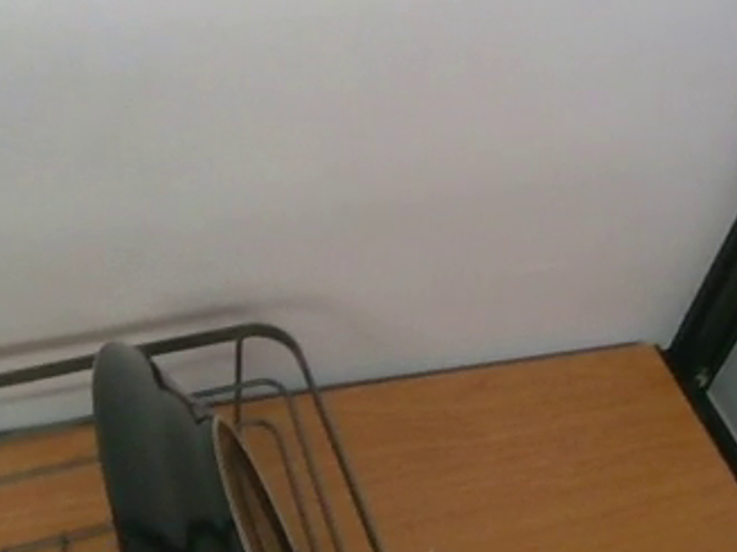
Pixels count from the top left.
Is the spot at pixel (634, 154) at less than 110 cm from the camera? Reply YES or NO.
YES
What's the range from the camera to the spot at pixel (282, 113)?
43 cm
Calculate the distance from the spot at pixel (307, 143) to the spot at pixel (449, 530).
24 cm
